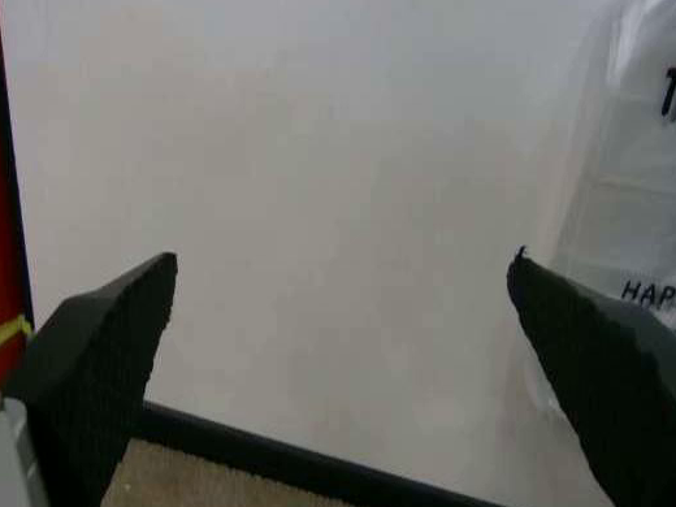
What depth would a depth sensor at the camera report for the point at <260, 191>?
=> 47.6 centimeters
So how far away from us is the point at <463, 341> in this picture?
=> 49.8 centimeters
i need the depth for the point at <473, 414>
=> 52.1 centimeters
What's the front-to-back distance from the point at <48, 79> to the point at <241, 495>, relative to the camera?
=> 8.1 centimeters
